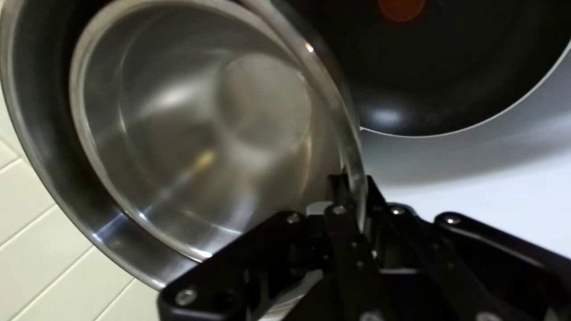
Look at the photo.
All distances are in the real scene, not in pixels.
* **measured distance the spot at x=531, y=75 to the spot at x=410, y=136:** 4.5 inches
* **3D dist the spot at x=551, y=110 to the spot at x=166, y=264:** 16.1 inches
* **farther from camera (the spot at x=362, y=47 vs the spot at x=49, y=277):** the spot at x=49, y=277
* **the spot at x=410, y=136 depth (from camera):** 13.5 inches
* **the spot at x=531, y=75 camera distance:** 10.1 inches
